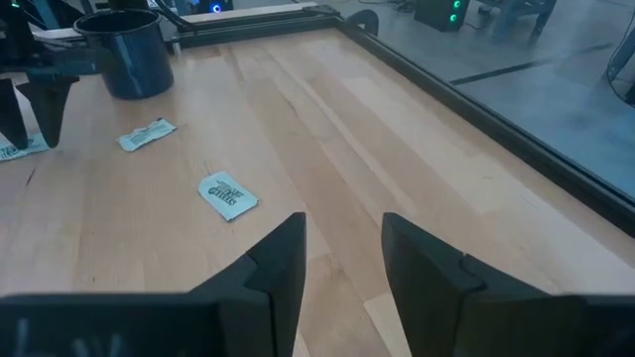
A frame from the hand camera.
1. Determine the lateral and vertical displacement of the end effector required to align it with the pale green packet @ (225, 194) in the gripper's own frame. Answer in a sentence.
Move 100 mm left and 66 mm down.
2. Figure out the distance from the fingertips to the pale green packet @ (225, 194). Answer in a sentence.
It's 222 mm.
